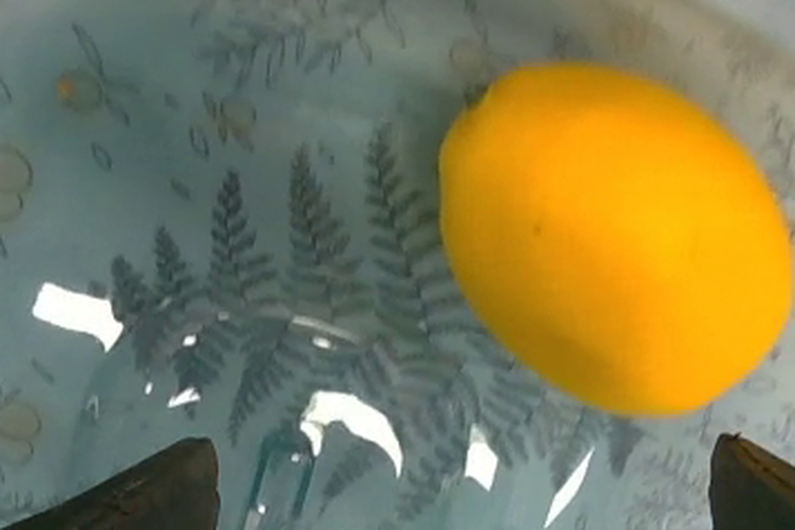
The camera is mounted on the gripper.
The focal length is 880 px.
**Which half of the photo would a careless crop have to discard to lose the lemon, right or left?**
right

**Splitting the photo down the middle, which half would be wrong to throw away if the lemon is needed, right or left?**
right

